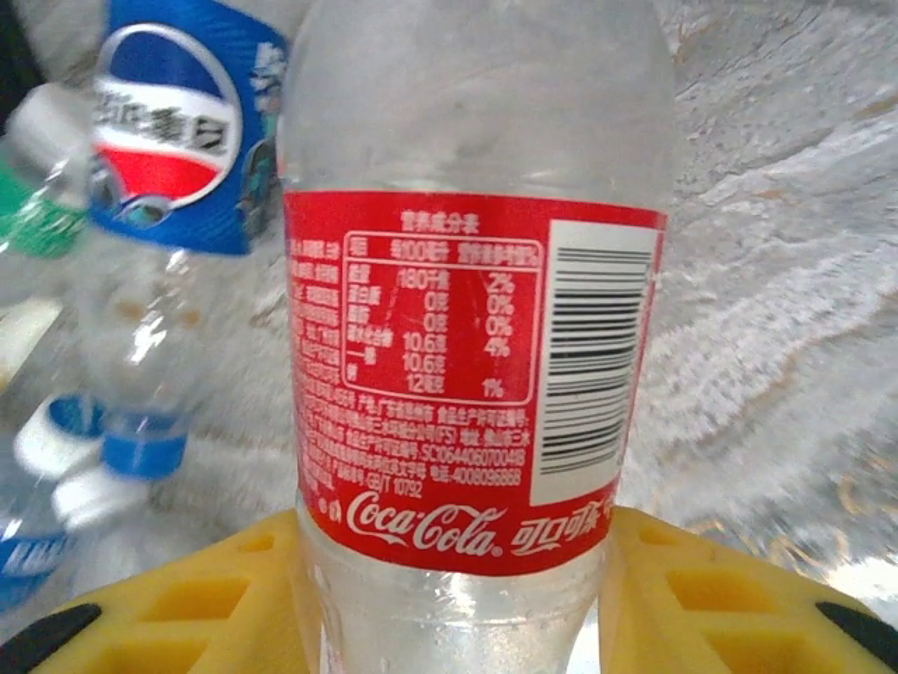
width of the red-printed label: 43 mm
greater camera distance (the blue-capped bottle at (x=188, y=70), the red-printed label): the blue-capped bottle
